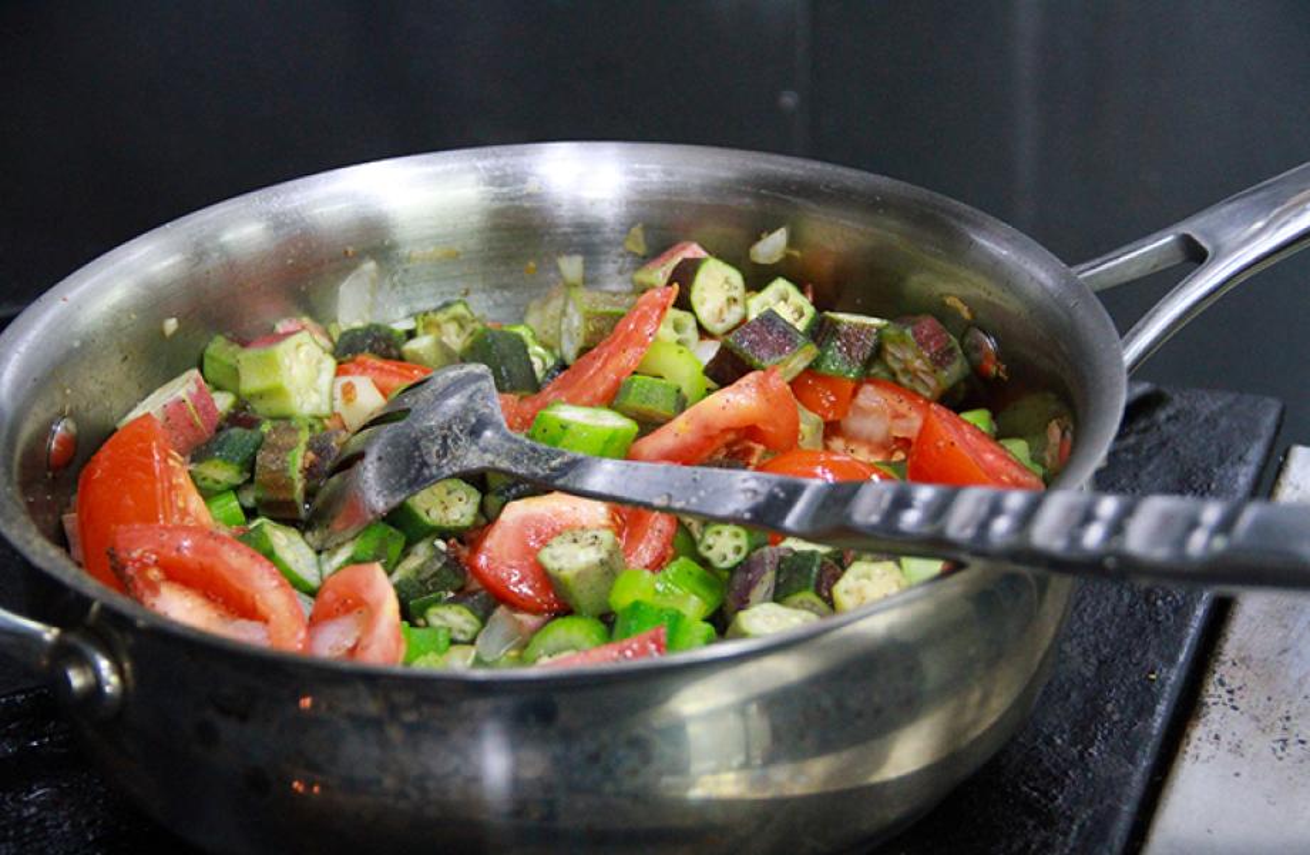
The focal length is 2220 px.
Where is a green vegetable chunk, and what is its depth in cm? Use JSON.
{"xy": [584, 429], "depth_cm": 53.2}
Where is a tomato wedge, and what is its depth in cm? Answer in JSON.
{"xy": [207, 582], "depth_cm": 46.8}
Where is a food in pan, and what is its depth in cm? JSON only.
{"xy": [514, 535], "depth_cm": 51.0}
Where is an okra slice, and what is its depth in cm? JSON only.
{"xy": [761, 349], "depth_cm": 55.4}
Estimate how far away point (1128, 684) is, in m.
0.50
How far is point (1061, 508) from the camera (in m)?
0.40
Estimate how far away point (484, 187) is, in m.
0.60
